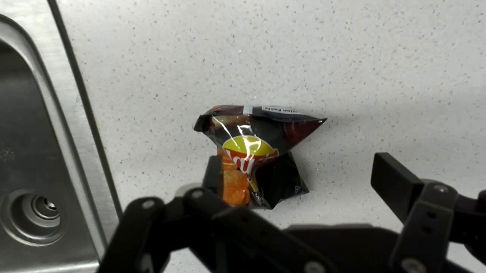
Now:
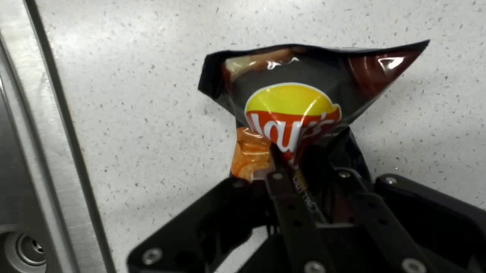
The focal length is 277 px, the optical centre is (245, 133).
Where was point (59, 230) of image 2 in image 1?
[87, 200]
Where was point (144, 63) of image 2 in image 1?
[150, 92]
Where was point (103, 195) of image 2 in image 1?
[119, 178]
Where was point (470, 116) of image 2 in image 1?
[365, 140]
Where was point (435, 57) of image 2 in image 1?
[347, 101]
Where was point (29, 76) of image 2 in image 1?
[66, 97]
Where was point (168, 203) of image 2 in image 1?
[165, 185]
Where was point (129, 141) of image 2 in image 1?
[138, 144]
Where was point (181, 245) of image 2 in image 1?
on the gripper
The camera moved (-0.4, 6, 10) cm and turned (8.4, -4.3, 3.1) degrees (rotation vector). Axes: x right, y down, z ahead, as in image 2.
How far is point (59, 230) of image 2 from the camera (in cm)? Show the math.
Same point in image 1: (87, 200)
Lens distortion: small
Without the rotation = (87, 200) rotated by (-8.4, 4.3, -3.1) degrees = (111, 249)
Shift in x = 111 - 59 = 52 px
Pixels from centre = 111 - 245 = -134 px
Depth = (focal length · move right - pixels from centre · move ahead) / shift = (277 · (-0.4) - (-134) · 10) / 52 = (-110.8 - (-1340)) / 52 = 1229.2 / 52 = 23.6 cm
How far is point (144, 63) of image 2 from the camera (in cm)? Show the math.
Same point in image 1: (150, 92)
Lens distortion: small
Without the rotation = (150, 92) rotated by (-8.4, 4.3, -3.1) degrees = (173, 138)
Shift in y = 138 - 63 = 75 px
Pixels from centre = 138 - 133 = 5 px
Depth = (focal length · move down - pixels from centre · move ahead) / shift = (277 · 6 - 5 · 10) / 75 = (1662 - 50) / 75 = 1612 / 75 = 21.5 cm
